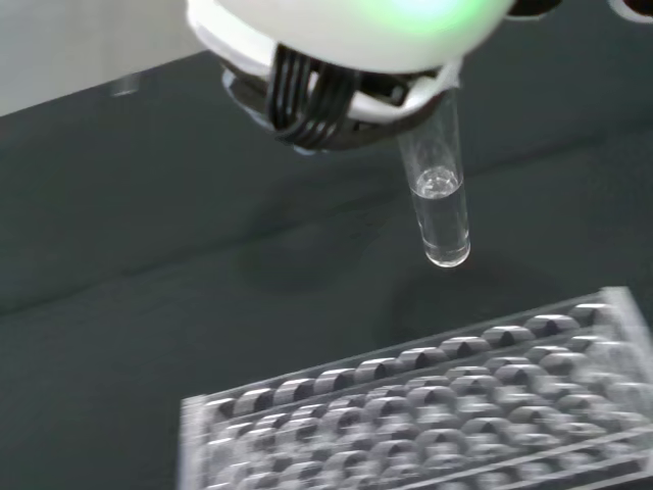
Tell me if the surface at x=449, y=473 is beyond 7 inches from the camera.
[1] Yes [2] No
1
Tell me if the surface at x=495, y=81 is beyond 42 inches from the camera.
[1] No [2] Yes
1
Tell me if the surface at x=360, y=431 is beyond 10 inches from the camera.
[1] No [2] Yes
2
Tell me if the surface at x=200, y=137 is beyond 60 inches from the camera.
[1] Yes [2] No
2
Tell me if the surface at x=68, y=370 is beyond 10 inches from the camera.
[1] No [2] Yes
2
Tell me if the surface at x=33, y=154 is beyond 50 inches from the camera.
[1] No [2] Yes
1
